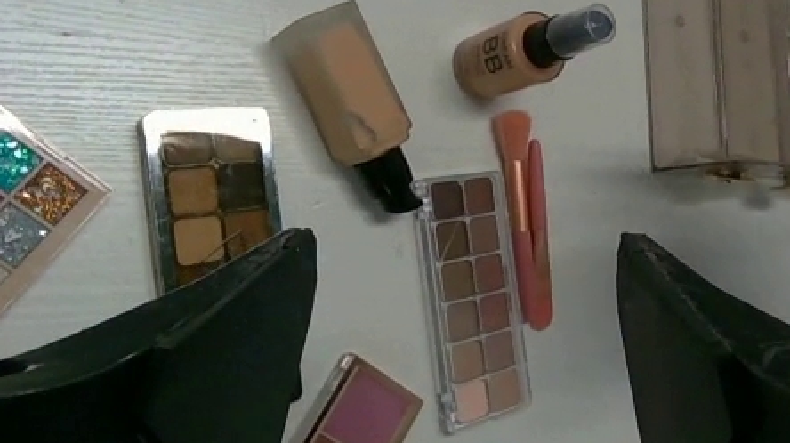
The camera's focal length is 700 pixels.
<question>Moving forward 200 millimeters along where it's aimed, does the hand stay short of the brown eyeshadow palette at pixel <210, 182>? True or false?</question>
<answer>False.</answer>
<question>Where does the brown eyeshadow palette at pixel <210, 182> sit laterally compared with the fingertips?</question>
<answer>Something like 4.5 inches to the left.</answer>
